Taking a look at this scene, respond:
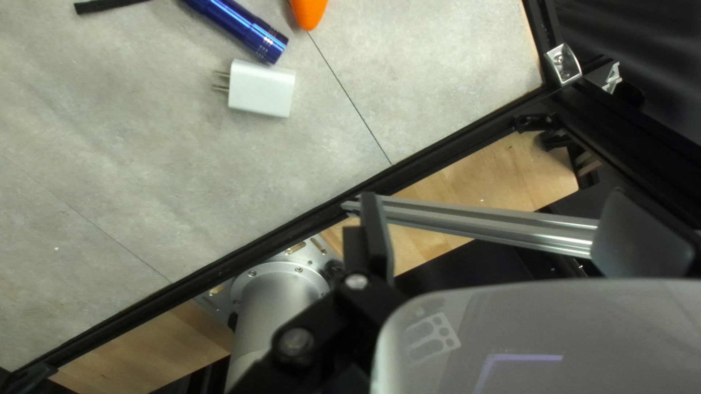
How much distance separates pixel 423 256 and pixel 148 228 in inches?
12.52

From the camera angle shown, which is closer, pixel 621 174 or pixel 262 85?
pixel 621 174

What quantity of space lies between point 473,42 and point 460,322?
1.056 feet

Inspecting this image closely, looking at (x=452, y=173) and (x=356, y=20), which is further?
(x=452, y=173)

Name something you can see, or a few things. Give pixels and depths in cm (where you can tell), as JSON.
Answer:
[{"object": "glossy blue metal flashlight", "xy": [241, 27], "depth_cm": 30.3}, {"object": "smooth white plug-in charger", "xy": [262, 89], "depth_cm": 32.5}, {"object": "orange carrot", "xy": [308, 10]}]

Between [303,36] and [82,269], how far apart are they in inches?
14.51

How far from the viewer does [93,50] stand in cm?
32.2

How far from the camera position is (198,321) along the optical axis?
0.518m

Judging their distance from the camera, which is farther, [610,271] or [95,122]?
[95,122]

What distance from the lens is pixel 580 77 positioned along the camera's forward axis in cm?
34.6

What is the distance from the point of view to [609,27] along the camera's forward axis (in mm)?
350

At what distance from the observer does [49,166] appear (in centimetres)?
37.9

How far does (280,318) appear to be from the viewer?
413mm

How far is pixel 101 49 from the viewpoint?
32.2 centimetres

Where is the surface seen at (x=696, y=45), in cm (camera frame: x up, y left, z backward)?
(13.2, -29.7, -33.3)

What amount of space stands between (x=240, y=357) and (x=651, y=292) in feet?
1.212

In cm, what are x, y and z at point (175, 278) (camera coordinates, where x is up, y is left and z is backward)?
(-9.5, 20.8, -47.2)

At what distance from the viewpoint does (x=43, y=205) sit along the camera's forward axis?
402 millimetres
